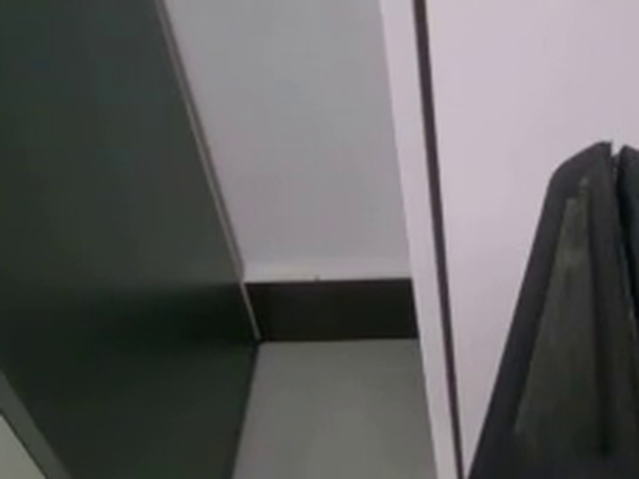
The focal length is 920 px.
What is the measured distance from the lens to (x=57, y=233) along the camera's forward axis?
17.54 inches

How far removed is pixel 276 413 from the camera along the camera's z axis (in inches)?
28.26

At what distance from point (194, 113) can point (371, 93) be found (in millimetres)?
111

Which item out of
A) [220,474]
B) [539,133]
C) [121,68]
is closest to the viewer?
[539,133]

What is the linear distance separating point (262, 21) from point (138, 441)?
241 millimetres

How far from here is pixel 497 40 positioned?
9.72 inches

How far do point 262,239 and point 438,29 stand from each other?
0.451 metres

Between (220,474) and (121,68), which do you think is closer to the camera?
(121,68)

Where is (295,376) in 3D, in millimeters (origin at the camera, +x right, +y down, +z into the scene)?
(-16, 104, 733)

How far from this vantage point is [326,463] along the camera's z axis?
68.2cm

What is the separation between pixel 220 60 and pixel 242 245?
0.159m

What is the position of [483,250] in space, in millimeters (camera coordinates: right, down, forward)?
(54, 4, 307)

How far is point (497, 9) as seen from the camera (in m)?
0.240

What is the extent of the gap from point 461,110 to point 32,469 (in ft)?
0.894

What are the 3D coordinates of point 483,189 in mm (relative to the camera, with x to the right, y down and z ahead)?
(50, -16, 286)

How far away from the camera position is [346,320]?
742mm

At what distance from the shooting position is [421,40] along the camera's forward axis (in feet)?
0.820

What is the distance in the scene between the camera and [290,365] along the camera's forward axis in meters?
0.740

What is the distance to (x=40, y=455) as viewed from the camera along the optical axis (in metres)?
0.437

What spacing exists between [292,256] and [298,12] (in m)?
0.208

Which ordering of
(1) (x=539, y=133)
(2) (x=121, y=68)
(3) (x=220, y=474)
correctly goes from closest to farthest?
(1) (x=539, y=133) → (2) (x=121, y=68) → (3) (x=220, y=474)

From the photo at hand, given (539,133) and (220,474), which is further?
(220,474)

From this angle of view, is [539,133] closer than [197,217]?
Yes
